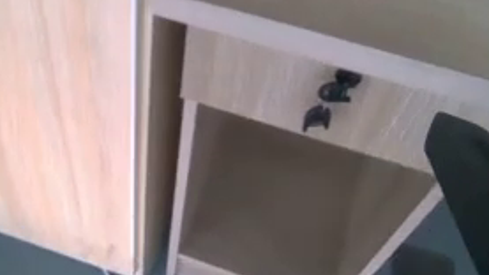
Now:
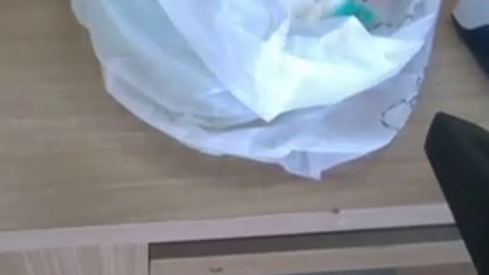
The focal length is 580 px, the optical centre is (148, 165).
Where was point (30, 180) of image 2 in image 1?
[463, 42]
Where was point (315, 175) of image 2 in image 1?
out of view
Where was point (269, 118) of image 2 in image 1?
out of view
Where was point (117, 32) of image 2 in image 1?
out of view
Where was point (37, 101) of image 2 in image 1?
out of view
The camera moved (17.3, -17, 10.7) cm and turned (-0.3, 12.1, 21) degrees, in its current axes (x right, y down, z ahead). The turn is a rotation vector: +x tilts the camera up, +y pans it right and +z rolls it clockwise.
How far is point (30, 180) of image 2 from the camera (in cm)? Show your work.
Same point in image 1: (463, 42)
Lens distortion: small
Corrected for the turn = (463, 42) rotated by (0.3, -12.1, -21) degrees = (263, -28)
Shift in x = 263 − 30 = 233 px
Pixels from centre = 263 − 148 = 115 px
Depth = (focal length × move right − pixels from centre × move ahead) / shift = (580 × 17.3 − 115 × 10.7) / 233 = (10034 − 1230.5) / 233 = 8803.5 / 233 = 37.8 cm
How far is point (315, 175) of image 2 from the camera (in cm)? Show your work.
Same point in image 1: out of view, so can't triangulate
Depth ≈ 37.0 cm
